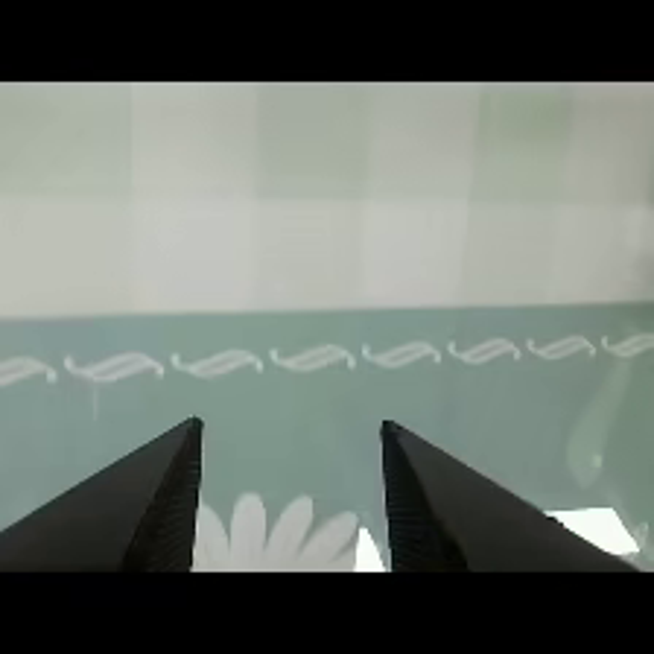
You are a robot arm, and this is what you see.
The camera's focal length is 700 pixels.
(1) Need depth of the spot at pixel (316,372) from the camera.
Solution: About 10 inches.
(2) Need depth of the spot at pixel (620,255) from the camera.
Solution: About 11 inches.
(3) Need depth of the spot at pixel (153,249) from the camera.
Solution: About 9 inches.
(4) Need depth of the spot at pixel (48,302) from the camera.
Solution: About 9 inches.
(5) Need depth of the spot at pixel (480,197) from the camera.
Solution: About 10 inches.
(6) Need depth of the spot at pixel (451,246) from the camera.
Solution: About 10 inches.
